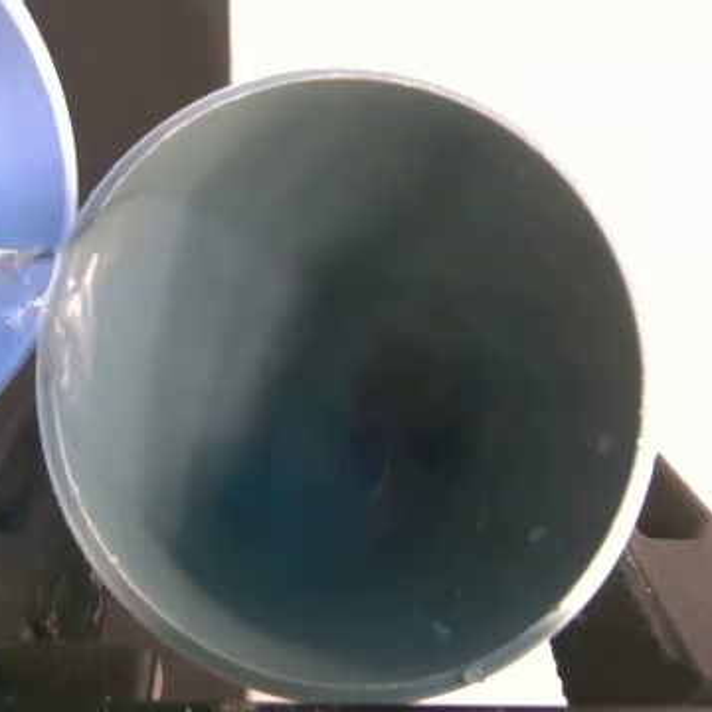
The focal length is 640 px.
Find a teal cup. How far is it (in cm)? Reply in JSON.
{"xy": [353, 386], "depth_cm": 13.6}
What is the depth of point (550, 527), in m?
0.08
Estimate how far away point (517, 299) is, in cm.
9.3
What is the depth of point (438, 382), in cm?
12.0
